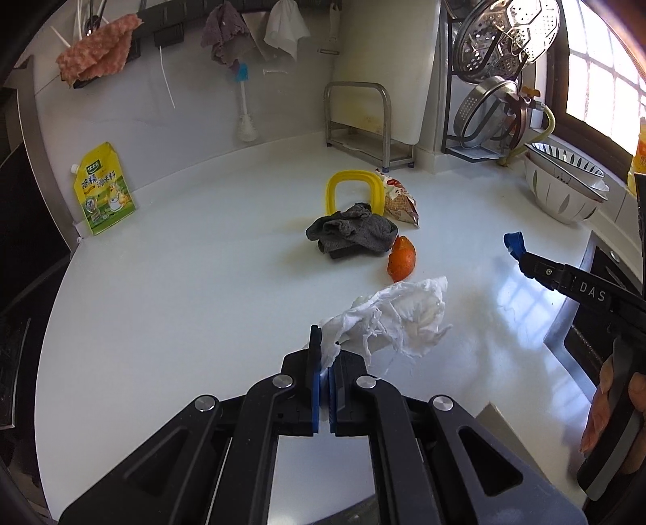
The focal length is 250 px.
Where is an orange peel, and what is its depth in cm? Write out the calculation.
Position in the image: (402, 259)
Opposite edges: (388, 256), (416, 262)
Span in pixels = sqrt((416 - 388)^2 + (262 - 256)^2) = 29 px
Physical span ≈ 2.8 cm
Distance from the camera = focal length * physical span / span in pixels = 250 * 2.8 / 29 = 24.1 cm
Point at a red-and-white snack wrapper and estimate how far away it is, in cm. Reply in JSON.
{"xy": [398, 200], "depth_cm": 29.3}
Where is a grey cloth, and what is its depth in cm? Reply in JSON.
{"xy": [351, 234], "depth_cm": 23.3}
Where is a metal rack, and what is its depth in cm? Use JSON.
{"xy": [387, 128], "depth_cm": 36.6}
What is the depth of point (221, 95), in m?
0.384
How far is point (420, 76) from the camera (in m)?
0.276
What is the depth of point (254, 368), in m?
0.177
